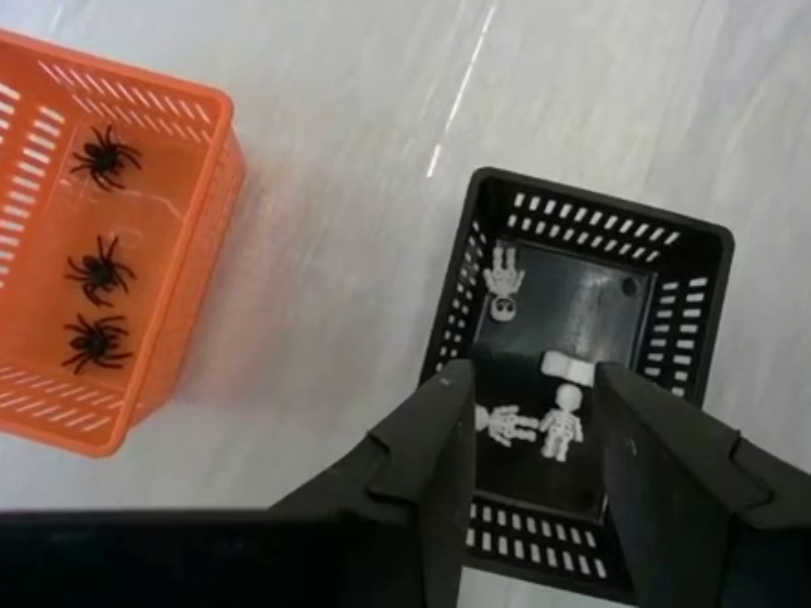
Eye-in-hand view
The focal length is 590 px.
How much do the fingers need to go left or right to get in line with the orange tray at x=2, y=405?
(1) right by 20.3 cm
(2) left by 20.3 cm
2

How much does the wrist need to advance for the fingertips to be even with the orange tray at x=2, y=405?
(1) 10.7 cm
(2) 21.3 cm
1

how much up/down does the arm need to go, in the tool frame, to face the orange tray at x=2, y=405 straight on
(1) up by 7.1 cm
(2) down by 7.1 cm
2

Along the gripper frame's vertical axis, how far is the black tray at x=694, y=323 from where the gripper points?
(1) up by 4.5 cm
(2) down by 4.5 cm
2

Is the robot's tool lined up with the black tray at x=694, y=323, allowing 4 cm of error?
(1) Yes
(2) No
2

